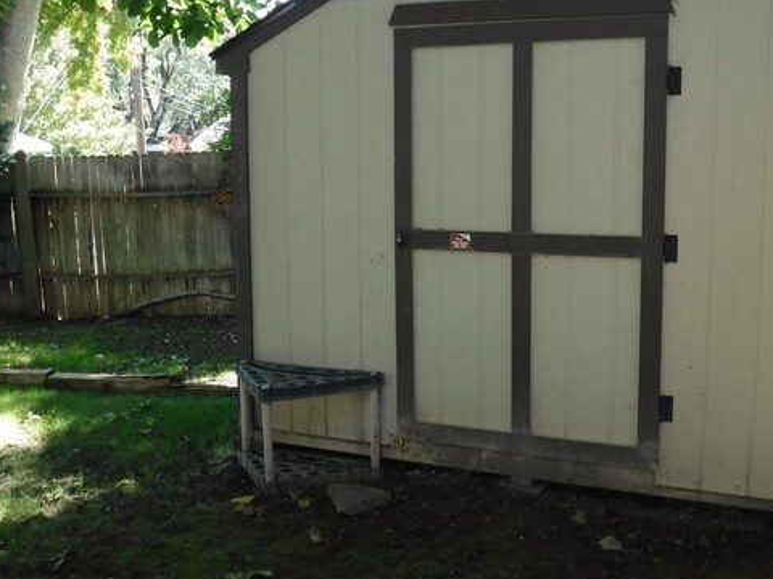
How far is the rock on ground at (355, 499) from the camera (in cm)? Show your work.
Edge pixels: (327, 497), (392, 497)
Real size ≈ 33.3 cm
Apparent size = 392 − 327 = 65 px
Focal length ≈ 860 px
Depth = focal length × real size / apparent size = 860 × 33.3 / 65 = 440.6 cm
